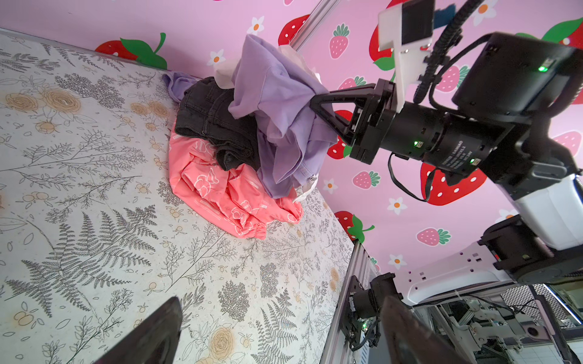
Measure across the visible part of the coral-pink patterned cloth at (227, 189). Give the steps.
Real size ≈ 12.1 cm
Edge pixels: (210, 222), (242, 164)
Size in pixels = √((242 − 210)² + (222 − 164)²) = 66 px
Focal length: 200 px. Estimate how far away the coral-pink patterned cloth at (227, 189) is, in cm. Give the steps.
Depth = focal length × real size ÷ size in pixels = 200 × 12.1 ÷ 66 = 36.7 cm
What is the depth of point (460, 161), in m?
0.211
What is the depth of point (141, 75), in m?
0.434
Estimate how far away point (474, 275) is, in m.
0.392
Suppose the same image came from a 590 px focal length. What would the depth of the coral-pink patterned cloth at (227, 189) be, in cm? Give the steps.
Depth = focal length × real size ÷ size in pixels = 590 × 12.1 ÷ 66 = 108.2 cm
